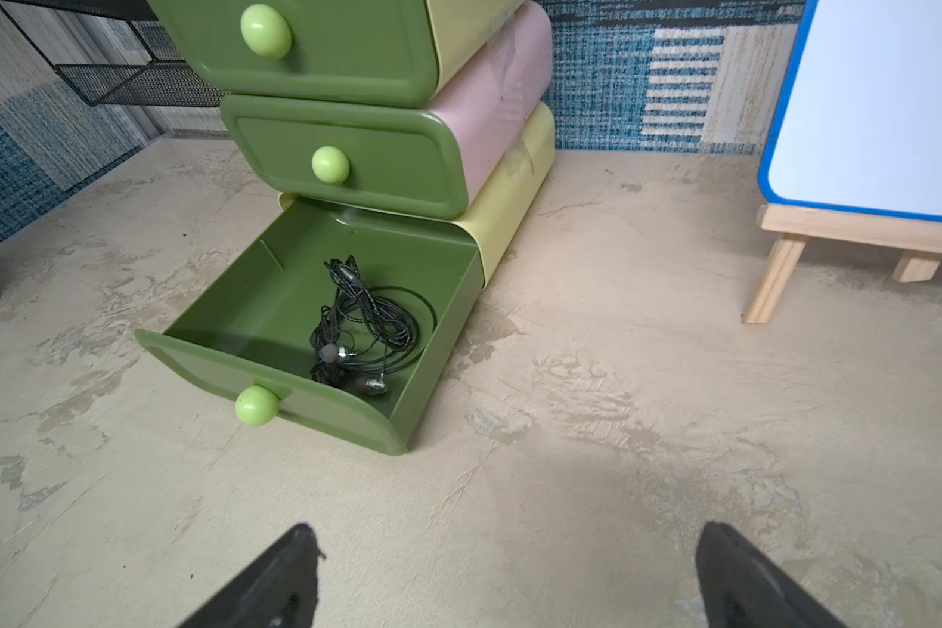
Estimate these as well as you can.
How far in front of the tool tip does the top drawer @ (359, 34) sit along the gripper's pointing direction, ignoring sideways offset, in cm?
19.4 cm
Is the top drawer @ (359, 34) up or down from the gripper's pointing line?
Up
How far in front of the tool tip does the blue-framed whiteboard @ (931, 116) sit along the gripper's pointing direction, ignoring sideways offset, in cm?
18.0 cm
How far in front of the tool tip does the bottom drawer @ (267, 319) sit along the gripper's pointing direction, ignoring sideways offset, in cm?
25.3 cm
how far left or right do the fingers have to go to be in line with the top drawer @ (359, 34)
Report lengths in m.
0.083 m to the left
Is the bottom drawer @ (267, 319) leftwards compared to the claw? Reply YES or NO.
YES
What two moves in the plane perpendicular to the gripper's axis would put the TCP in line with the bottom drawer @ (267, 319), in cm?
21.5 cm to the left / 7.0 cm down
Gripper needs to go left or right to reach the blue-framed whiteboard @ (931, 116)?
Right
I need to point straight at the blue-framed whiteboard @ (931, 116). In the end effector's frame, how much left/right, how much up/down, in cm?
22.7 cm to the right / 8.3 cm up
